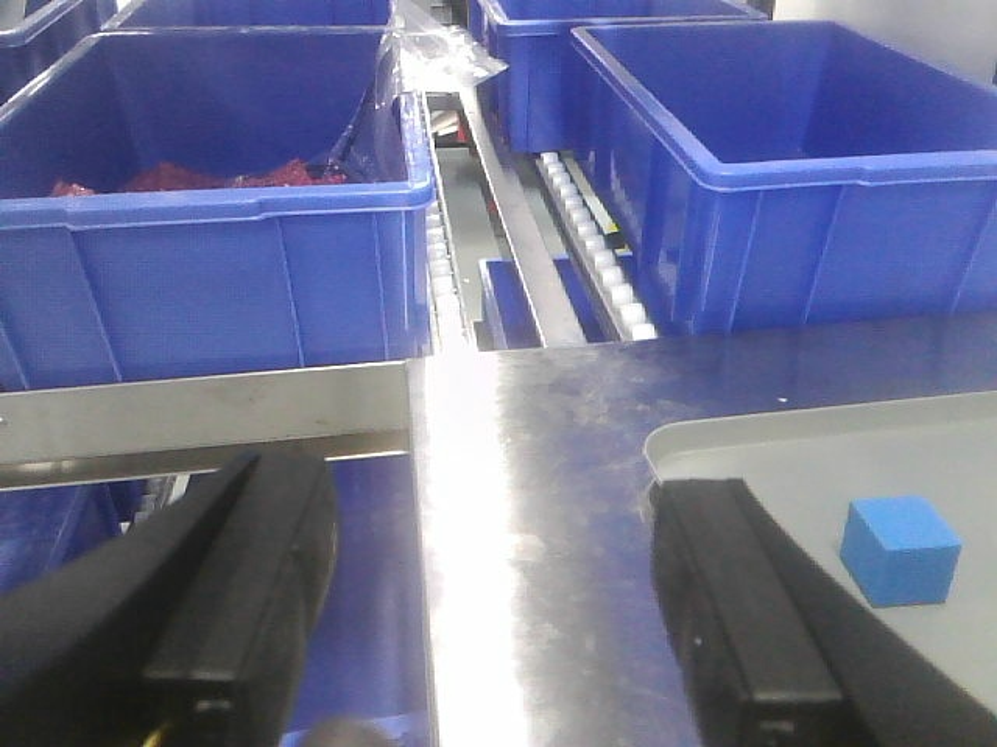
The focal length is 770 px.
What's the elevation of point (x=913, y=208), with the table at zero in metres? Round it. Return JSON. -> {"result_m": 0.10}
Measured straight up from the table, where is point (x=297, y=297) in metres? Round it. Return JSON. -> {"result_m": 0.06}
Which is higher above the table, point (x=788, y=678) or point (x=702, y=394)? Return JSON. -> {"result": "point (x=788, y=678)"}
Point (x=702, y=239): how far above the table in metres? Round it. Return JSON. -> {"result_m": 0.08}
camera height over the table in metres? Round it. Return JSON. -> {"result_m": 0.29}
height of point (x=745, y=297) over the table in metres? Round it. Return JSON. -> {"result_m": 0.03}
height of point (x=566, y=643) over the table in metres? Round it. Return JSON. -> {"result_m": 0.00}
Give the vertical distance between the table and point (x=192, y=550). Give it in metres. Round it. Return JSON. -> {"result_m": 0.22}
